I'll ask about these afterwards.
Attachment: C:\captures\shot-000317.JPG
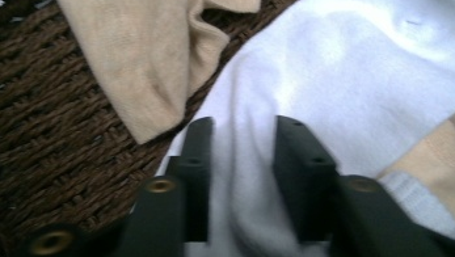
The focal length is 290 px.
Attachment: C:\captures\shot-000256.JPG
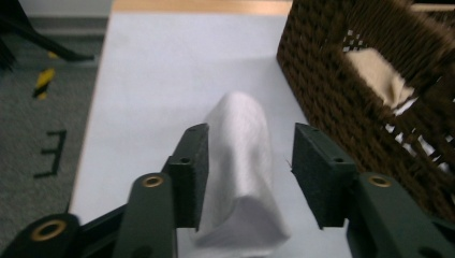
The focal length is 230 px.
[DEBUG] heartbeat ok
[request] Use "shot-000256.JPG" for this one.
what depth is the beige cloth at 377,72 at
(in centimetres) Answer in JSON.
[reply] {"estimate_cm": 26.7}
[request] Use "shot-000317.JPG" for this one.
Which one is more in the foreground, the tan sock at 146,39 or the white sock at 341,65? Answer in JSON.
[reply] {"estimate": "white sock"}
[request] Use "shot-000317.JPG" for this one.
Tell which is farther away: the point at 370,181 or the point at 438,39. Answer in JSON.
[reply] {"estimate": "point at 438,39"}
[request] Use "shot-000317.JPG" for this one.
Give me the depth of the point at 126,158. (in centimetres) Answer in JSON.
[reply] {"estimate_cm": 12.9}
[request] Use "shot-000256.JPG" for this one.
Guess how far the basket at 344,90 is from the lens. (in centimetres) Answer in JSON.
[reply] {"estimate_cm": 18.3}
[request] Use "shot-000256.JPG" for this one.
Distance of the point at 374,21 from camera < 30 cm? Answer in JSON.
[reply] {"estimate": true}
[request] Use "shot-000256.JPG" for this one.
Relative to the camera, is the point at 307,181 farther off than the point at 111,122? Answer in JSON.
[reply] {"estimate": false}
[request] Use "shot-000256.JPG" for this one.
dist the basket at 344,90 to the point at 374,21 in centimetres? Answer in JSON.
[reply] {"estimate_cm": 5.1}
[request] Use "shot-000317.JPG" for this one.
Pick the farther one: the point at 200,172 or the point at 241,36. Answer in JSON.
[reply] {"estimate": "point at 241,36"}
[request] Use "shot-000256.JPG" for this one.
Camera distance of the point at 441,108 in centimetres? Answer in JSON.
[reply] {"estimate_cm": 11.8}
